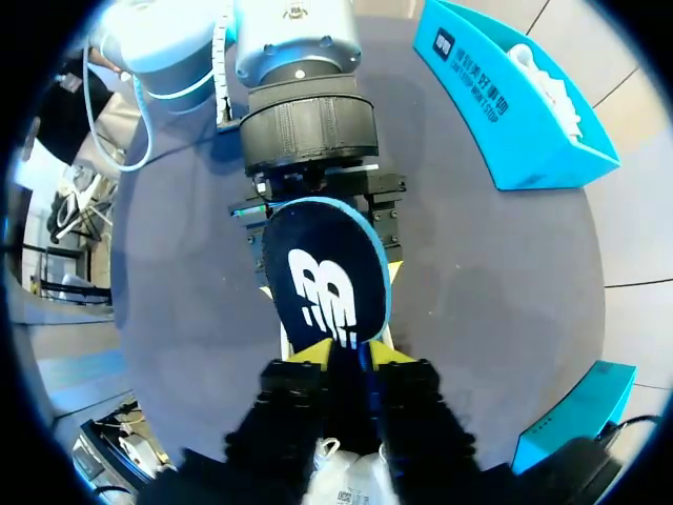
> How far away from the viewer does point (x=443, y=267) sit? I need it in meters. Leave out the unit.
0.231
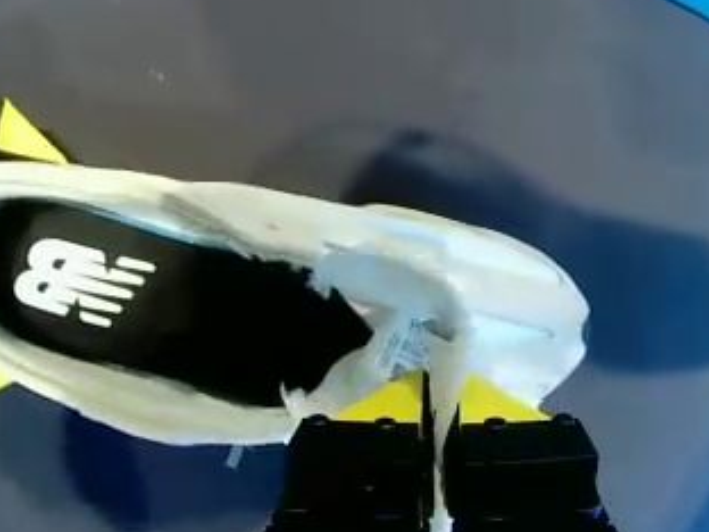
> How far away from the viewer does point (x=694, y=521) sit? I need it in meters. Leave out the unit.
0.293
